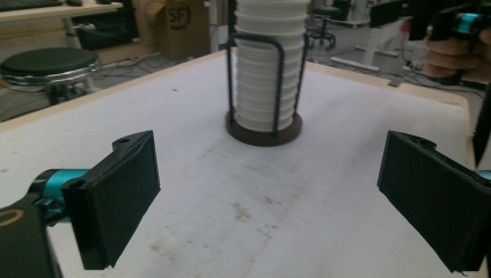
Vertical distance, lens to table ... 7.2 inches.
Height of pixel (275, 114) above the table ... 1.7 inches.
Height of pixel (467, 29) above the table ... 5.5 inches.
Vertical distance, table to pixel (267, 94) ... 2.6 inches.
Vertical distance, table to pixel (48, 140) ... 0.0 inches.
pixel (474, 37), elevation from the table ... 5.1 inches.
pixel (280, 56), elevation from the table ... 4.4 inches.
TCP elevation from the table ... 4.5 inches.
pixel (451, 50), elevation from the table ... 4.5 inches.
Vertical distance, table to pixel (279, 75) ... 3.6 inches.
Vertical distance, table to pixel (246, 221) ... 0.0 inches.
